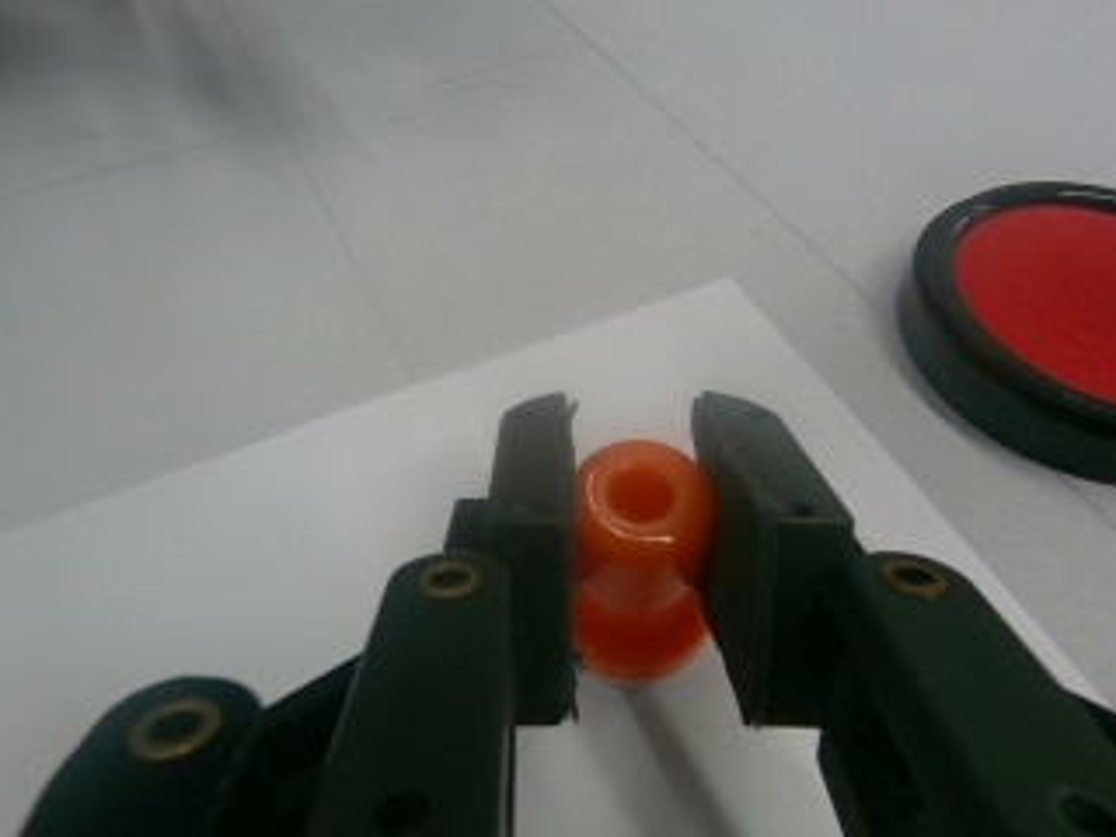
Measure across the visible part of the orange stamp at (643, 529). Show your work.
Actual size ≈ 3.0 cm
Opposite edges: (639, 682), (646, 441)
Apparent size = √((646 − 639)² + (682 − 441)²) = 241 px
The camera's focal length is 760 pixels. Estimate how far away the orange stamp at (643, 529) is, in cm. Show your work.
Distance = focal length × actual size / apparent size = 760 × 3.0 / 241 = 9.5 cm
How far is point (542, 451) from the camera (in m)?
0.09
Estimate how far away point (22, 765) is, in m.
0.10
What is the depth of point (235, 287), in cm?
16.1
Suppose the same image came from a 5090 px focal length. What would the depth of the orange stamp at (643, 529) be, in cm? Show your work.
Distance = focal length × actual size / apparent size = 5090 × 3.0 / 241 = 63.4 cm
